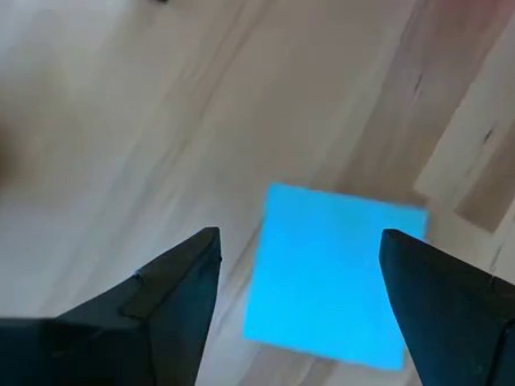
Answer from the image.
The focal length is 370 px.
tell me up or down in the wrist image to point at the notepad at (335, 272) Down.
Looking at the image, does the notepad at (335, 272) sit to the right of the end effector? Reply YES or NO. YES.
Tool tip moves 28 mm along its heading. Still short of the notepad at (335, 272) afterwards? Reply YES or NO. YES.
